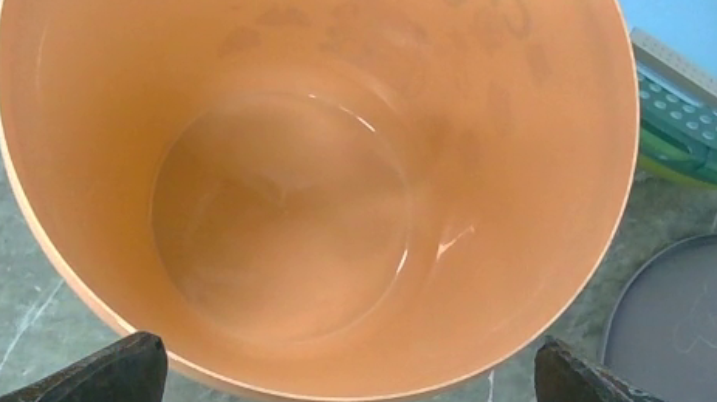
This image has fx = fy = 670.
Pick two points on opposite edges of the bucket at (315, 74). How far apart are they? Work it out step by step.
True span ≈ 22.7 cm
Opposite edges: (3, 149), (635, 149)
Apparent span = 635 − 3 = 632 px
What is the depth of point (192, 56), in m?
0.402
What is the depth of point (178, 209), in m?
0.455
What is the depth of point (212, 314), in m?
0.453
